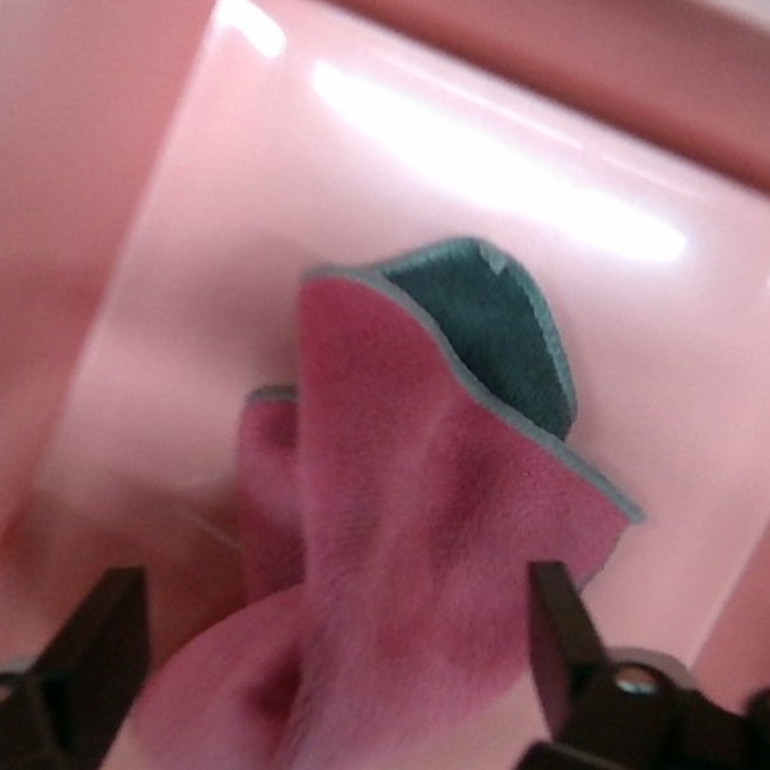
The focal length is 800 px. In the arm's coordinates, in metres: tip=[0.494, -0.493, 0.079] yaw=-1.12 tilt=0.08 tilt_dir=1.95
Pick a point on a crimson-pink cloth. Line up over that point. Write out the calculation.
Crimson-pink cloth: at (402, 498)
Going straight down, the gripper lands at: (361, 508)
Offset right in the image ≈ 0.010 m
Offset up in the image ≈ 0.000 m
Image right, in the arm's axes = (cos(yaw), sin(yaw)) = (cos(-1.12), sin(-1.12)) = (0.436, -0.900)
Image up, in the arm's axes = (-sin(yaw), cos(yaw)) = (0.900, 0.436)
Move = offset right · image right + offset up · image up = 0.010 · (0.436, -0.900) + 0.000 · (0.900, 0.436) = (0.004, -0.009) m
New position = tip + move = (0.494, -0.493) + (0.004, -0.009) = (0.498, -0.502) m
Length of the move = √(0.004² + (-0.009)²) = 0.010 m
Lined up before the move (within 0.02 m)? 0.010 < 0.02, so yes
